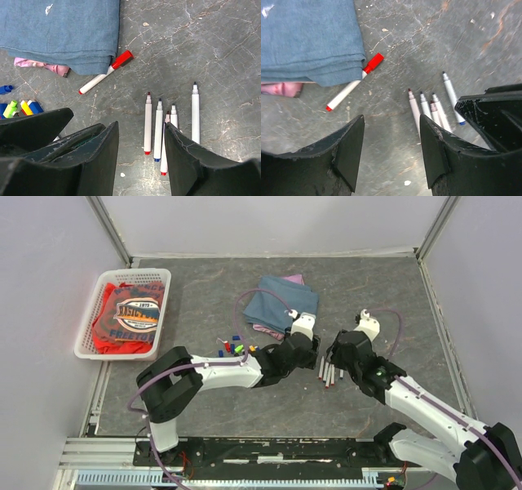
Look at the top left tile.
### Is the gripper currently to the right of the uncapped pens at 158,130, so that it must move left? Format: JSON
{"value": false}

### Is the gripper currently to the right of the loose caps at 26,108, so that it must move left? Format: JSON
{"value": true}

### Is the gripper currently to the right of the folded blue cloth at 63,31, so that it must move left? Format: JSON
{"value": true}

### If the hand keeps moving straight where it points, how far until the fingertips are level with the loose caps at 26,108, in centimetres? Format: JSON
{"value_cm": 11.6}

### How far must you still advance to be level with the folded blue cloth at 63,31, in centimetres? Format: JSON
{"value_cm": 16.6}

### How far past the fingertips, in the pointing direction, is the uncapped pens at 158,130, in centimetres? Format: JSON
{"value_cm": 4.6}

